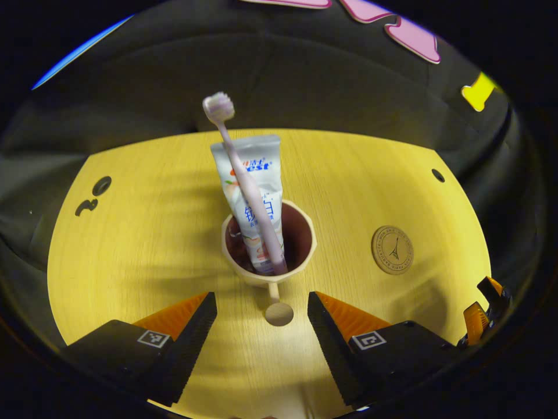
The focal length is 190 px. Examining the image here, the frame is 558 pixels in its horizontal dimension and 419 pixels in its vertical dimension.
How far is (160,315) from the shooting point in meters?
0.08

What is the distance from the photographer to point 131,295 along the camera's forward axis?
0.17m

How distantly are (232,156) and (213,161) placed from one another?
0.21 meters

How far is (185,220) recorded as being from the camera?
238mm

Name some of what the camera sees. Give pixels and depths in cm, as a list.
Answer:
- beige handled cup (274, 292): 12.5 cm
- round brown coaster (393, 249): 25.2 cm
- pink toothbrush (246, 180): 12.4 cm

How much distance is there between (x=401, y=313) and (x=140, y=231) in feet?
1.40

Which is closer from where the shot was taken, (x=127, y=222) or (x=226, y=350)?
(x=226, y=350)

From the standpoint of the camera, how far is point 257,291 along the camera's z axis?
0.20 meters

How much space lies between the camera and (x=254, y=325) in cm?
18.2

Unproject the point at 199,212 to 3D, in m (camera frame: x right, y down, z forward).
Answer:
(-0.114, 0.004, 0.248)

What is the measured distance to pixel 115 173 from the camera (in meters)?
0.26

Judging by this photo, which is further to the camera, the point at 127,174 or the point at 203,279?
the point at 127,174

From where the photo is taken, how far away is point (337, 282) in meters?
0.22

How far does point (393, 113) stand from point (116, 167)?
600 millimetres

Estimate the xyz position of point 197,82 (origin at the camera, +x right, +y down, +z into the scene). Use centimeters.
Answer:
(-11.3, -21.3, 19.3)

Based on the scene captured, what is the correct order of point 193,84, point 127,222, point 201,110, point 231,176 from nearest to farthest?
point 231,176 → point 193,84 → point 127,222 → point 201,110

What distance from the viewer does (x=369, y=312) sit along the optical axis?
0.659 feet

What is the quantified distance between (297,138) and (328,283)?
0.30 metres
